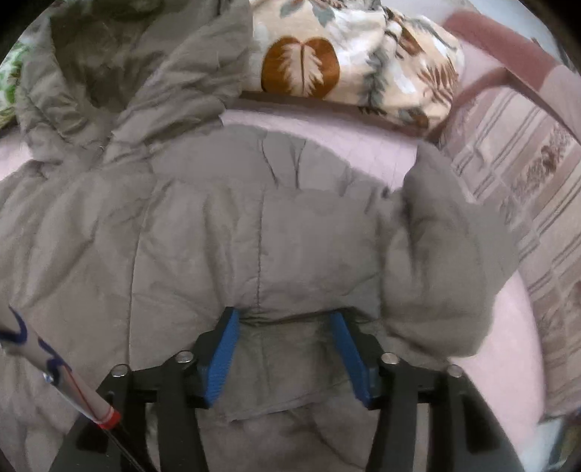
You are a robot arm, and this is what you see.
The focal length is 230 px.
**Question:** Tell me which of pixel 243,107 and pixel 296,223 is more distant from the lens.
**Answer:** pixel 243,107

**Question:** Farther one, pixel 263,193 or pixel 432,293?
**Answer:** pixel 263,193

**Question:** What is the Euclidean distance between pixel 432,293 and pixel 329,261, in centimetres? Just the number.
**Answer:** 7

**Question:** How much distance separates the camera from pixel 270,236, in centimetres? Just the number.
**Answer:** 13

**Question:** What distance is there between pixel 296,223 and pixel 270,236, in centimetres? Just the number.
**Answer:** 2

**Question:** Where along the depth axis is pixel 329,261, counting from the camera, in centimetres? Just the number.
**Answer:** 13

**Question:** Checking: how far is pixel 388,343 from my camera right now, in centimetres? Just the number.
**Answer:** 12

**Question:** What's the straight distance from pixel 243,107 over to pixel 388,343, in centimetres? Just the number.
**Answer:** 32

